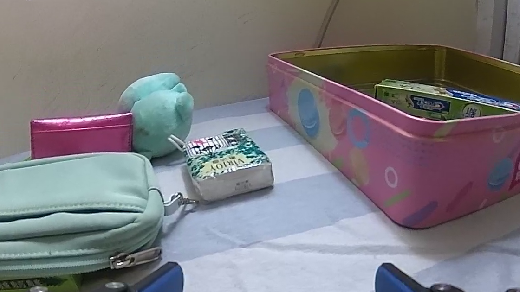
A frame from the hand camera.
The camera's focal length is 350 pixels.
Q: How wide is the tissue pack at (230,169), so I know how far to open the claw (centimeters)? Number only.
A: 5.7
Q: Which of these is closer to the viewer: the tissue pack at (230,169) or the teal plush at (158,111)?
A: tissue pack
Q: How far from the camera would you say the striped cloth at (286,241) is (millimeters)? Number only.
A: 206
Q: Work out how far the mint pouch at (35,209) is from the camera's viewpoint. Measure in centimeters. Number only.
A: 16.6
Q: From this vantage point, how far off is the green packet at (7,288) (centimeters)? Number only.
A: 15.8
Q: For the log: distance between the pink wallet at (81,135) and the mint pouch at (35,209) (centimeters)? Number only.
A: 11.9
